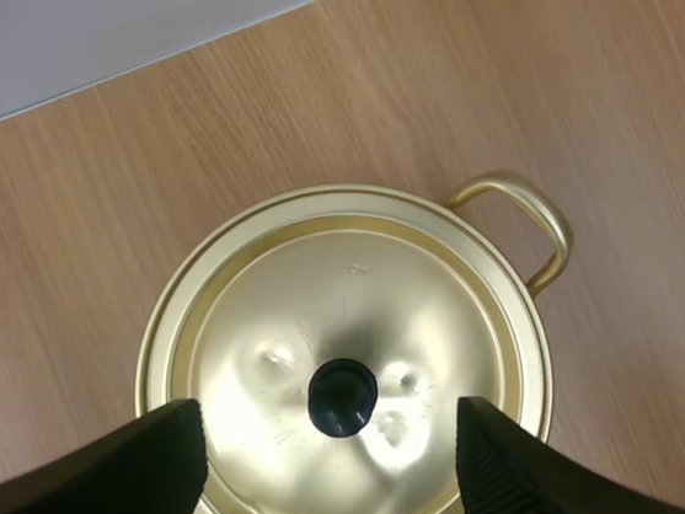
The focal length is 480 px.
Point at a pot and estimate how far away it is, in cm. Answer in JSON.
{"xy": [330, 322], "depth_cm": 20.1}
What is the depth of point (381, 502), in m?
0.199
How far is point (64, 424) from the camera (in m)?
0.260
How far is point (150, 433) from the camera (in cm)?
9.8
